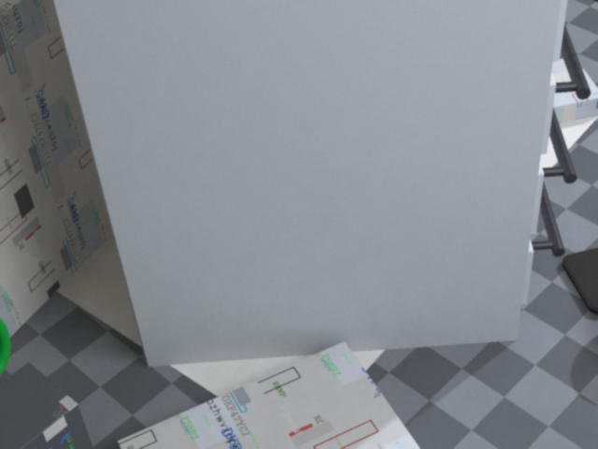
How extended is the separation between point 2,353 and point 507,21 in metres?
0.496

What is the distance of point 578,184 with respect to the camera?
1.055 m

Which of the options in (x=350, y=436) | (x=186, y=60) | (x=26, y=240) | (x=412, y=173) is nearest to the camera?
(x=186, y=60)

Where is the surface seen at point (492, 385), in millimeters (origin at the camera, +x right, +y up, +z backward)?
(161, -134, -890)

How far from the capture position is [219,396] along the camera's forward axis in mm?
900

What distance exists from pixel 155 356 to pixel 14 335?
0.140 meters

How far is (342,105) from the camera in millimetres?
734

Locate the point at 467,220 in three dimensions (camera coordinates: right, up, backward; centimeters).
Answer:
(12.9, 0.3, -81.8)

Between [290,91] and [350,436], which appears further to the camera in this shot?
[350,436]

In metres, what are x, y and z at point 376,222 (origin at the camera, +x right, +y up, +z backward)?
(0.059, 0.002, -0.815)

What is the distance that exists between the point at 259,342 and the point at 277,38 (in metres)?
0.310

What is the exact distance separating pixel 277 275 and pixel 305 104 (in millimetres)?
173

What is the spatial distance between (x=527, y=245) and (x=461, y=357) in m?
0.128

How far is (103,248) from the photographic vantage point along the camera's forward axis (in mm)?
1033

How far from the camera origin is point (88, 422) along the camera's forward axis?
889mm

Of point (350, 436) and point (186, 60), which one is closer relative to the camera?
point (186, 60)

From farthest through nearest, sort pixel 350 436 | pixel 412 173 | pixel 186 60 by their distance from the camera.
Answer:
pixel 350 436 > pixel 412 173 > pixel 186 60

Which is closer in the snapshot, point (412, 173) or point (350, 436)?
point (412, 173)

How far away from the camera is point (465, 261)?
2.788 ft

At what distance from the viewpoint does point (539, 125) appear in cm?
75.5

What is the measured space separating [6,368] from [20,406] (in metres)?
0.157

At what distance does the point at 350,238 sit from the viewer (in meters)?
0.827

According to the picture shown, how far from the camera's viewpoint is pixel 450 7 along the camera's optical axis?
683mm
